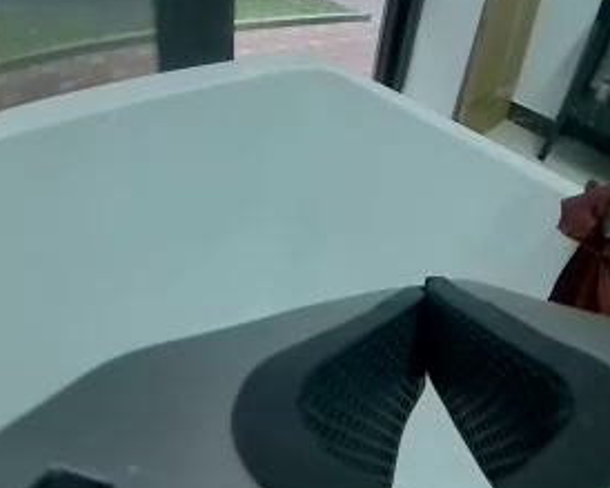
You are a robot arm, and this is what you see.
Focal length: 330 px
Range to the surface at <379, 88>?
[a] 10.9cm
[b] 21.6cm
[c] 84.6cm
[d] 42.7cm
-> d
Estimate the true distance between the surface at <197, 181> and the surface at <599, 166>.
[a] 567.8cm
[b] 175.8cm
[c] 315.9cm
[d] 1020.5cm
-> b
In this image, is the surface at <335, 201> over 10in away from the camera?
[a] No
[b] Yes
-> b
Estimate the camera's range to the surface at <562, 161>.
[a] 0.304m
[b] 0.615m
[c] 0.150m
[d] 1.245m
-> d
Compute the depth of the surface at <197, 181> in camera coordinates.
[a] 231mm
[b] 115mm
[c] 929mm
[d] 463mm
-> d
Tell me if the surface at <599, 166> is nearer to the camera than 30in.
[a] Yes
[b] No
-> b
